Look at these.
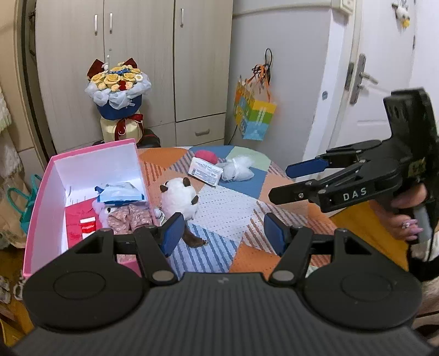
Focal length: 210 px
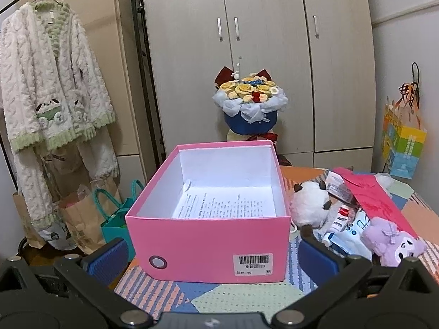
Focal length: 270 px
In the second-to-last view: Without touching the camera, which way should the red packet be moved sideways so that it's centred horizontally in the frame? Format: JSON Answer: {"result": "right"}
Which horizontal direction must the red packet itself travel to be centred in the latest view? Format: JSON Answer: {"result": "left"}
